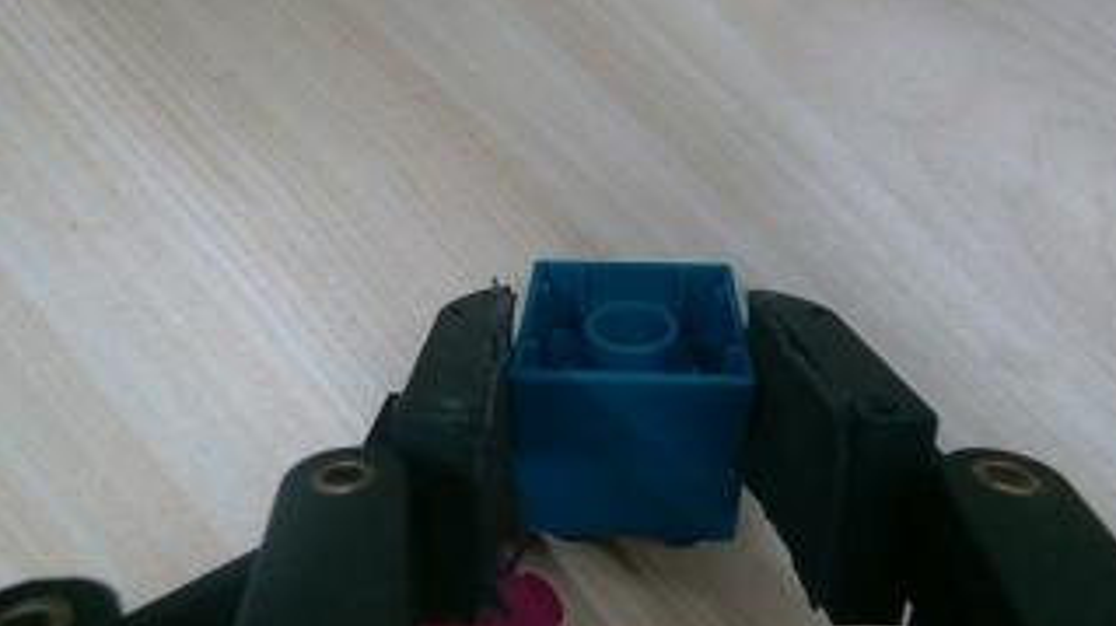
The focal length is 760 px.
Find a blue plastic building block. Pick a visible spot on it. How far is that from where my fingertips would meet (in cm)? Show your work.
Where the fingertips would meet: pixel (625, 344), depth ≈ 11.2 cm
Blue plastic building block: pixel (631, 400), depth ≈ 8.8 cm
Forward = object depth - fingertip depth = 8.8 - 11.2 = -2.4 cm
Right of the fingertips ≈ -0.1 cm
Down from the fingertips ≈ 0.5 cm
Total distance = √(forward² + right² + down²) = √((-2.4)² + (-0.1)² + 0.5²) = 2.5 cm
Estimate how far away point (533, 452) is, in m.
0.091
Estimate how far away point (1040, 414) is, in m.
0.122
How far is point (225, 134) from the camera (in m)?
0.142
